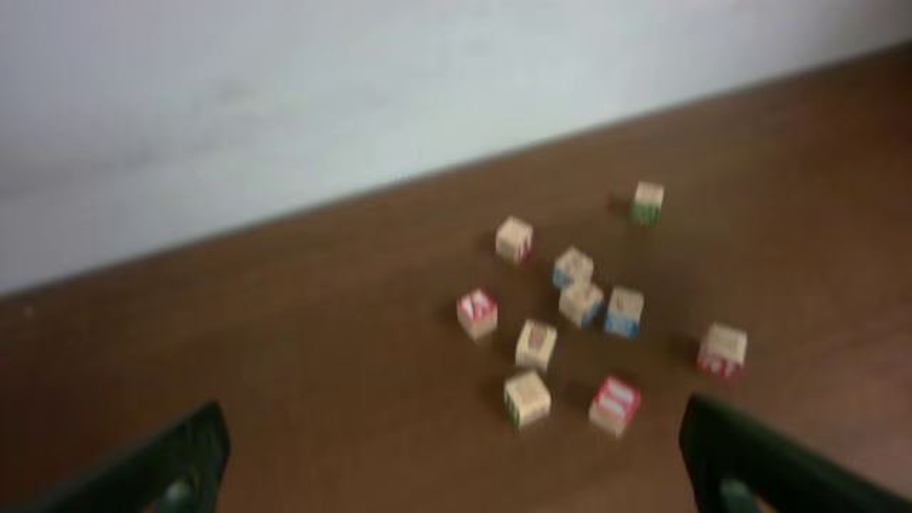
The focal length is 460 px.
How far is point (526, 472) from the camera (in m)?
0.39
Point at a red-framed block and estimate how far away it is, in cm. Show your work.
Pixel: (613, 406)
Edge pixels: (601, 428), (627, 385)
Span in pixels = sqrt((627 - 601)^2 + (428 - 385)^2) = 50 px
Physical span ≈ 4.4 cm
Distance from the camera = focal length * physical span / span in pixels = 460 * 4.4 / 50 = 40.5 cm
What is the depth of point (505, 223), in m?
0.58
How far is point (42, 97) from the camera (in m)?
0.43
